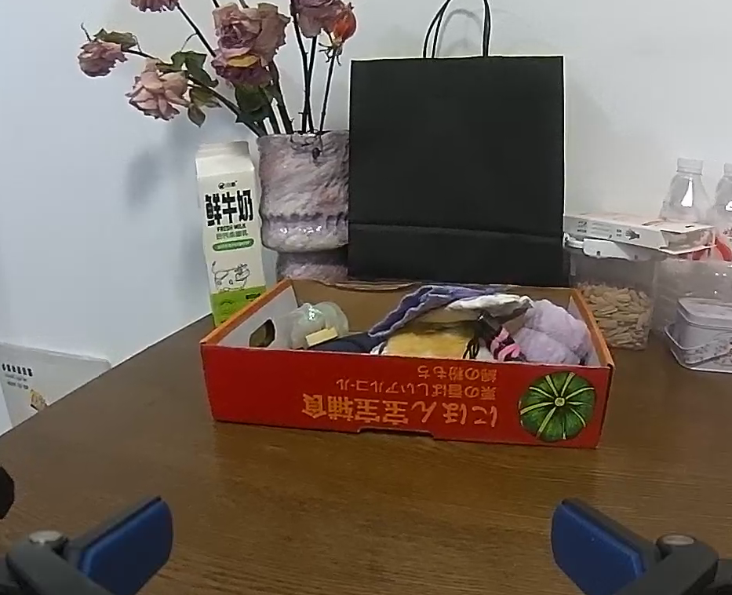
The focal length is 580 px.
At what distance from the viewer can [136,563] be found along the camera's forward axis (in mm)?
102

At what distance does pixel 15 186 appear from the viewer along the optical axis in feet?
3.41

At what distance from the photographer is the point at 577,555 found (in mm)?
111

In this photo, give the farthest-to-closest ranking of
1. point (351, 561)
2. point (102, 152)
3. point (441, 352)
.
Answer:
1. point (102, 152)
2. point (441, 352)
3. point (351, 561)

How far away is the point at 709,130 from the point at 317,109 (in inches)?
20.32

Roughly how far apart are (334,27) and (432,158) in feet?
0.62

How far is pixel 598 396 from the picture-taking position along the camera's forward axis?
403 millimetres

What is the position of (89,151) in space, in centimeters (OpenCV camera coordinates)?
(-49.5, -27.3, 94.7)

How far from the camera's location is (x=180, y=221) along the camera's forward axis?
36.13 inches

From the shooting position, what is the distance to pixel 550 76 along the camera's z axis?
22.06 inches

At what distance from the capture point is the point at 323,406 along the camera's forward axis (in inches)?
17.83

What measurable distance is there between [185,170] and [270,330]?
419 millimetres

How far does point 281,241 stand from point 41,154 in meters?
0.64

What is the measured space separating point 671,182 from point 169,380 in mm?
631

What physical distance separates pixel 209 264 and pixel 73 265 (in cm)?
49.5

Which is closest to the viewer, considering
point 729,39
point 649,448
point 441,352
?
point 649,448

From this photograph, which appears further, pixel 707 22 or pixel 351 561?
pixel 707 22

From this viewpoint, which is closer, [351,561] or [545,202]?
[351,561]

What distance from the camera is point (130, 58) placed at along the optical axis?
2.852 feet

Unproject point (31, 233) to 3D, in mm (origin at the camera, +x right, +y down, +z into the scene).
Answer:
(-681, -148, 1053)

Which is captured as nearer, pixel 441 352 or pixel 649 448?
pixel 649 448

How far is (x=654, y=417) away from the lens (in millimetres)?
460

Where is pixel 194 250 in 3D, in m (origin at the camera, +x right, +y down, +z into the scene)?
(-0.278, -0.080, 0.923)
